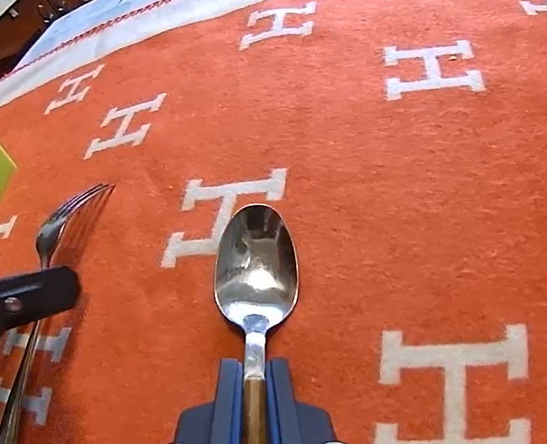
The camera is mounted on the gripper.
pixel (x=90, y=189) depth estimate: 21cm
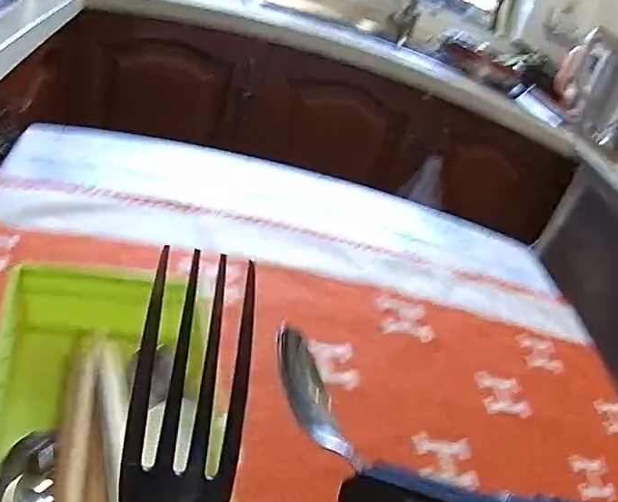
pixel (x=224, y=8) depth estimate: 98cm
